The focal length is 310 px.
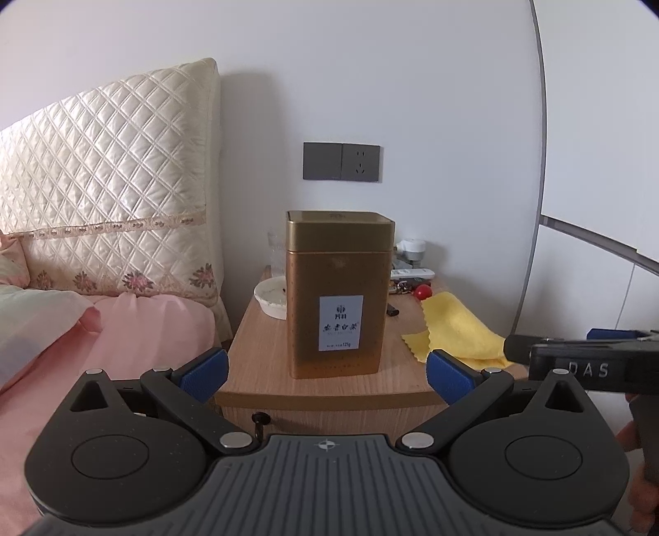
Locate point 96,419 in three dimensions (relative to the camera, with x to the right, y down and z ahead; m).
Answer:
(-0.055, 0.035, 0.057)

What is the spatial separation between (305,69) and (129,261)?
564 mm

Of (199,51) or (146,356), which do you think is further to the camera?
(199,51)

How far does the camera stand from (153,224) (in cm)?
56.1

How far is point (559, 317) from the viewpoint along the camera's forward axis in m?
0.59

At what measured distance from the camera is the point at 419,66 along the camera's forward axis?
0.57m

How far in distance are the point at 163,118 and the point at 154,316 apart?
1.221ft

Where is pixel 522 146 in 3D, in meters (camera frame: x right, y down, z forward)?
(0.505, -0.320, 0.617)

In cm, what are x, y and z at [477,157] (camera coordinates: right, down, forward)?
(36.9, -27.6, 63.5)

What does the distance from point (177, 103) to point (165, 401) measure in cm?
60.7

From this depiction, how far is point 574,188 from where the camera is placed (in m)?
0.52

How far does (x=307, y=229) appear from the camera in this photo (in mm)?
264

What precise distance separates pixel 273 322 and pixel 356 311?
0.17 metres

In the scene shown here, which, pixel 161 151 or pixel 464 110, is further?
pixel 464 110

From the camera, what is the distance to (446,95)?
58.9 centimetres

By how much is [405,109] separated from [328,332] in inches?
21.70

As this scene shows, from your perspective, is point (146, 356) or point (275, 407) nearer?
point (275, 407)

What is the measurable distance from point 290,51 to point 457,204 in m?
0.52

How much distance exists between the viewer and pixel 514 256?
713 mm

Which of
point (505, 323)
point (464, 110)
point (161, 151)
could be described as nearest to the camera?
point (161, 151)

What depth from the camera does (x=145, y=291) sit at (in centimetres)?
61.2

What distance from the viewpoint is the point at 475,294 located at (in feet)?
2.46

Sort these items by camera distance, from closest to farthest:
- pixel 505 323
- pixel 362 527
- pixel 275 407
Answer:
pixel 362 527 < pixel 275 407 < pixel 505 323
